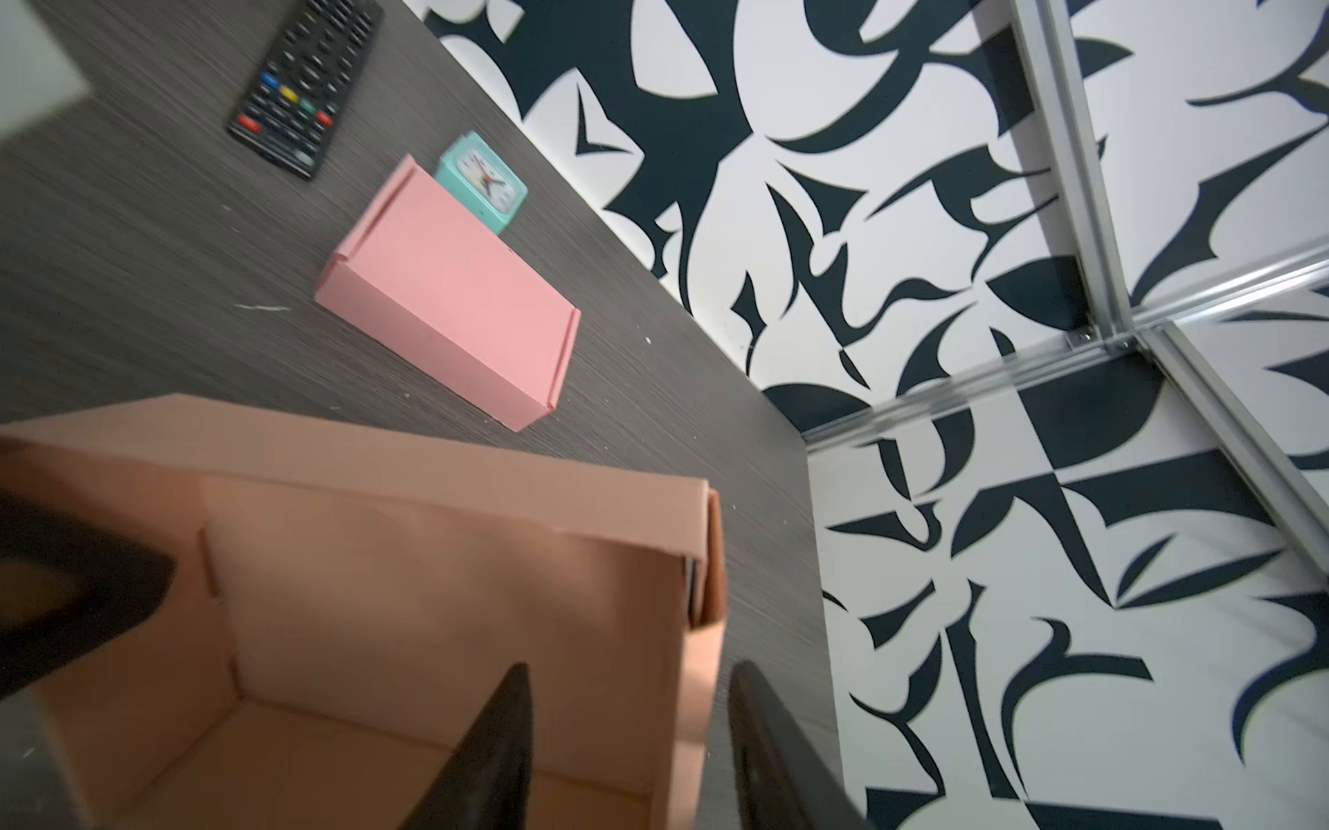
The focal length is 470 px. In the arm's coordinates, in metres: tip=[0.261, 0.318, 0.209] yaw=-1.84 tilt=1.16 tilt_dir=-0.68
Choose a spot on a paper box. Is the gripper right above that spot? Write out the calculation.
Paper box: at (430, 575)
Spot straight below the gripper: (628, 685)
Gap right in the picture ≈ -0.022 m
Gap up in the picture ≈ 0.027 m
Picture right, in the arm's axes = (cos(yaw), sin(yaw)) = (cos(-1.84), sin(-1.84)) = (-0.266, -0.964)
Picture up, in the arm's axes = (-sin(yaw), cos(yaw)) = (0.964, -0.266)
Move = gap right × picture right + gap up × picture up = -0.022 × (-0.266, -0.964) + 0.027 × (0.964, -0.266) = (0.032, 0.014) m
New position = tip + move = (0.261, 0.318) + (0.032, 0.014) = (0.293, 0.332) m
Distance to move = √(0.032² + 0.014²) = 0.035 m
Lined up (within 0.02 m)? 0.035 ≥ 0.02, so no
